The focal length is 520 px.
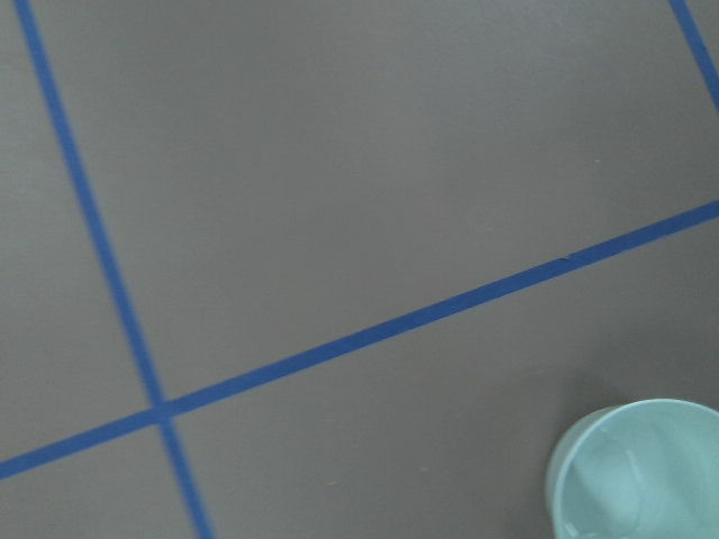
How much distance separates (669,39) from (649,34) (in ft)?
0.04

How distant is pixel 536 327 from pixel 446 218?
0.287ft

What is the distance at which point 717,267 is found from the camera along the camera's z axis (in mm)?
326

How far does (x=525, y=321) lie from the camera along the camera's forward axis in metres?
0.32

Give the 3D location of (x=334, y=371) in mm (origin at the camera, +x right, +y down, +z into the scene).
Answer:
(-16, 61, 322)

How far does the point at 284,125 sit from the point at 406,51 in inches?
3.59

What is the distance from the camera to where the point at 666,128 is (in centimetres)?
33.1

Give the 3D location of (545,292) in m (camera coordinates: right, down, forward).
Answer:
(0.116, 0.013, 0.325)

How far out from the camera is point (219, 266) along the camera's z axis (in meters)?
0.33

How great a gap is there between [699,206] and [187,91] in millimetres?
333

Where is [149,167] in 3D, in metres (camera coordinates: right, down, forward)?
(-0.132, -0.066, 0.329)

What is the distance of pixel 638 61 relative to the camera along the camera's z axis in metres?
0.33

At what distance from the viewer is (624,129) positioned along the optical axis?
331 millimetres

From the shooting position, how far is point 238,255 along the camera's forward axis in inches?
12.84

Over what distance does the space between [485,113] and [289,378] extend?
0.21 metres

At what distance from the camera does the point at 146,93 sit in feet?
1.09

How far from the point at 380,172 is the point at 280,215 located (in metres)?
0.07

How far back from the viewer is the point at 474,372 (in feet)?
1.06
